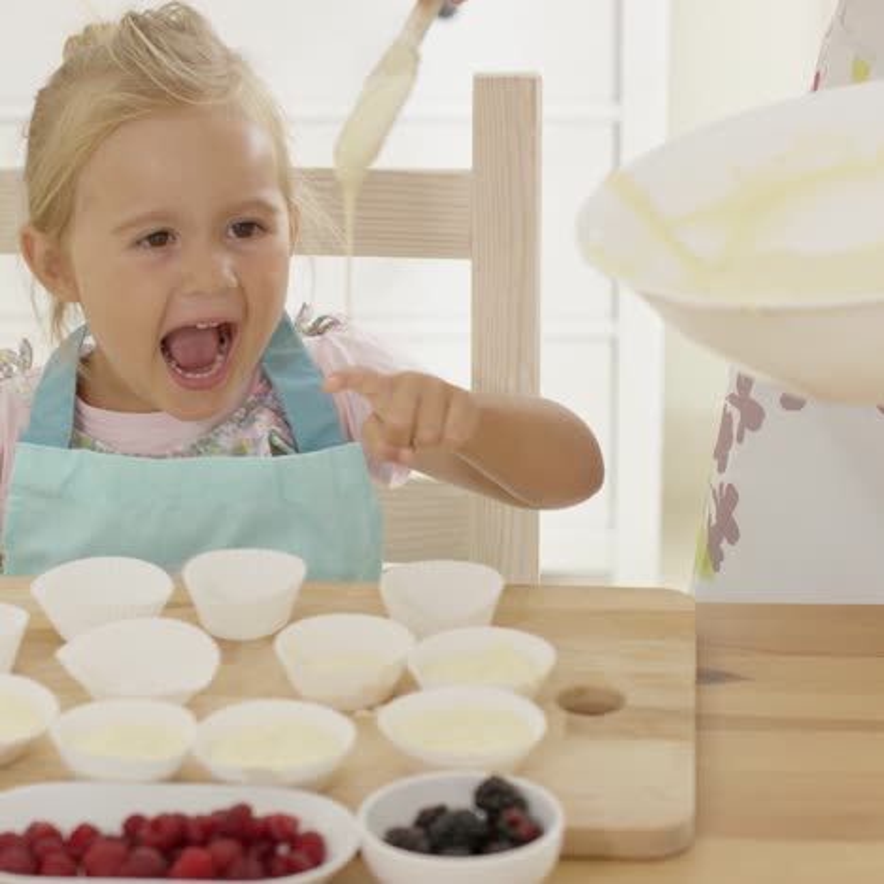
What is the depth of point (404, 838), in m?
1.297
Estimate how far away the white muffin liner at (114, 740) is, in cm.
139.8
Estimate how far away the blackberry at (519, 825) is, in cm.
130.3
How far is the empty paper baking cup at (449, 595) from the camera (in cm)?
157.7
